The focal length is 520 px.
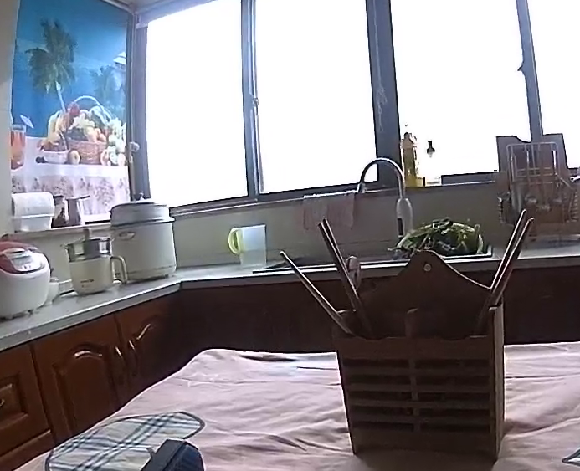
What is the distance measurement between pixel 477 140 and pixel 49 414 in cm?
192.4

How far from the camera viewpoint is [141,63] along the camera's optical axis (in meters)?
2.706

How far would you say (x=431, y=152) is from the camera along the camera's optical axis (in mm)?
2062

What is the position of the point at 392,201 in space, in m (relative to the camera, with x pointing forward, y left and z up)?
(2.041, -0.409, 0.139)

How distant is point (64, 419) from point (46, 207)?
0.991 m

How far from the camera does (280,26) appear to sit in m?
2.462

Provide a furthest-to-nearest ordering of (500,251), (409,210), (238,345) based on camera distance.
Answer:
(409,210), (238,345), (500,251)

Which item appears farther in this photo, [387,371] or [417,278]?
[417,278]

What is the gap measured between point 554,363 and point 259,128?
6.887 feet

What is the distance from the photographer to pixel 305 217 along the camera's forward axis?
2202mm

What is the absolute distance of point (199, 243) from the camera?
2440 millimetres

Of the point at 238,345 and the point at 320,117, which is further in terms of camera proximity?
the point at 320,117

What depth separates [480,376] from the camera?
39.9 centimetres

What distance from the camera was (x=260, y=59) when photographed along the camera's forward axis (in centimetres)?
250.7

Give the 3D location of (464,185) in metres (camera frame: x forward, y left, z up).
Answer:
(1.960, -0.685, 0.208)

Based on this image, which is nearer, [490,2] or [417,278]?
[417,278]

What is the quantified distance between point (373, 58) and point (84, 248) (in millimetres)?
1488

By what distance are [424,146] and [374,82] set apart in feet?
1.440

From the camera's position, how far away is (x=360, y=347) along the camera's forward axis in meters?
0.448

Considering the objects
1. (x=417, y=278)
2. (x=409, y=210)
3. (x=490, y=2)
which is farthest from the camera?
(x=490, y=2)

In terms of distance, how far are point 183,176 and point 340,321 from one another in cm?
233.8

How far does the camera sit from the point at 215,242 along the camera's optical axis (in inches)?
94.57

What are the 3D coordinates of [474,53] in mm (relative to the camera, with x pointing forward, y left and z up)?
(2119, -787, 843)
